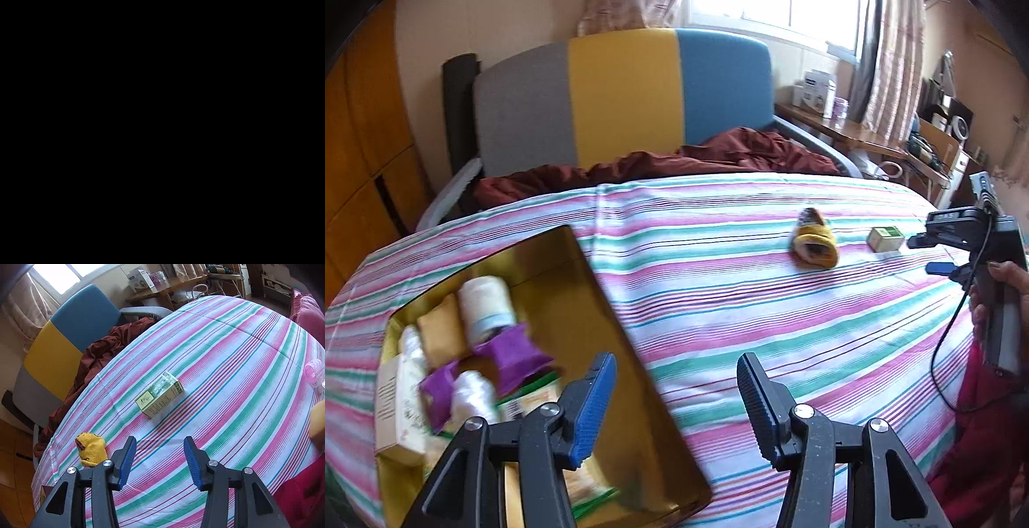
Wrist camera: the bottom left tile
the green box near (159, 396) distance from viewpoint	17.9 centimetres
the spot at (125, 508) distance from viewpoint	14.9 centimetres
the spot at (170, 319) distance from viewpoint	31.4 centimetres
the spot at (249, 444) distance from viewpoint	12.4 centimetres
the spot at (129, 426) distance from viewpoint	21.4 centimetres
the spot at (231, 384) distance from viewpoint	17.0 centimetres
